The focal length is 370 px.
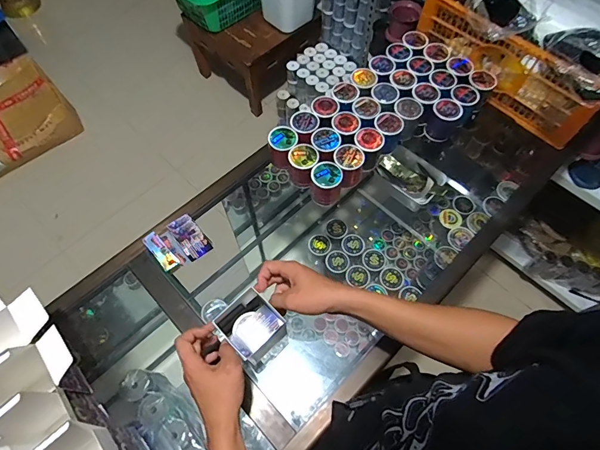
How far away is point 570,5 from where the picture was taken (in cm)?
77.4

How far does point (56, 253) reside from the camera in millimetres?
1593

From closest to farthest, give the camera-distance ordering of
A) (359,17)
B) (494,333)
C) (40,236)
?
(494,333) → (359,17) → (40,236)

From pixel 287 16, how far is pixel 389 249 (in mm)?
1105

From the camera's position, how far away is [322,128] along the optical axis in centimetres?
69.8

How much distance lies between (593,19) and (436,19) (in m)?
0.322

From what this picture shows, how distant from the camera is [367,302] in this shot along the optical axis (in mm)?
495

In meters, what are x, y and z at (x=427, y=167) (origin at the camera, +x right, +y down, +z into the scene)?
(0.346, -0.156, 1.011)

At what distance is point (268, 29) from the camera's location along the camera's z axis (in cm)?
167.9

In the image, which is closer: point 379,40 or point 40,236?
point 379,40

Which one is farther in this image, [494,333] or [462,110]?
[462,110]

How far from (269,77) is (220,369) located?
159.3cm

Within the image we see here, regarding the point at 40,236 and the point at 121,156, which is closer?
the point at 40,236

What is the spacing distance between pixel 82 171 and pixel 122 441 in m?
1.587

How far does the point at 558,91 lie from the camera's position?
70.9 cm

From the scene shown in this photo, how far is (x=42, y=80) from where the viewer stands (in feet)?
5.975

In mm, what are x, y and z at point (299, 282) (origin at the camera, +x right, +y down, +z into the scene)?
(0, 79, 515)

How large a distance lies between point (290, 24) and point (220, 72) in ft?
1.590

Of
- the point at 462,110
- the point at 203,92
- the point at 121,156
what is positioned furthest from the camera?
the point at 203,92

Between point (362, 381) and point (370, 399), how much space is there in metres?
0.100

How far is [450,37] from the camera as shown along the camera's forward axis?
2.614 feet

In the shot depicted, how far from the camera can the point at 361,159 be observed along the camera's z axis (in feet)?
2.185

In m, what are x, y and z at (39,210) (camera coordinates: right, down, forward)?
(-1.152, -0.065, 1.654)
